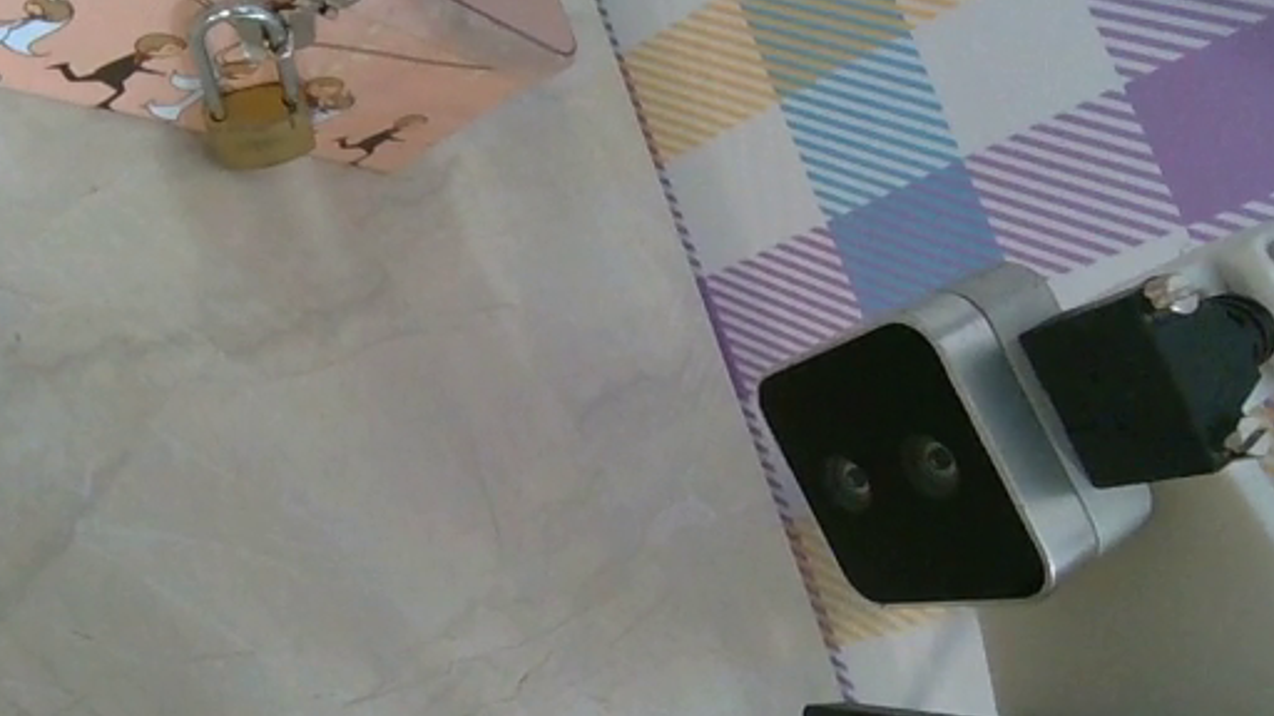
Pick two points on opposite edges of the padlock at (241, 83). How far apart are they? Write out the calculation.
Real size ≈ 2.6 cm
Edges: (203, 90), (296, 73)
Size in pixels = √((296 − 203)² + (90 − 73)²) = 95 px
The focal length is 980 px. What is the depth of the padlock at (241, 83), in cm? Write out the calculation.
Distance = focal length × real size / size in pixels = 980 × 2.6 / 95 = 26.8 cm
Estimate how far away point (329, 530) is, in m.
0.287
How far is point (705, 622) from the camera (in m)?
0.464
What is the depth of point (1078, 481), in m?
0.125
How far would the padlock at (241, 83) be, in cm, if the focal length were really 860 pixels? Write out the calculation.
Distance = focal length × real size / size in pixels = 860 × 2.6 / 95 = 23.5 cm
